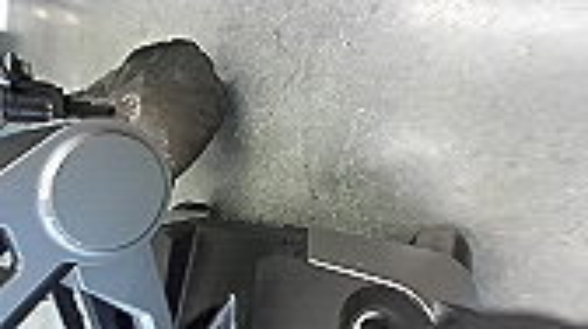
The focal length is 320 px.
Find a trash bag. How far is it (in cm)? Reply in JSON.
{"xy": [162, 89], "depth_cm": 61.3}
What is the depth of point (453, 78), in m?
0.535
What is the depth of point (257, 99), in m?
0.769
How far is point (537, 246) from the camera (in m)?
0.462
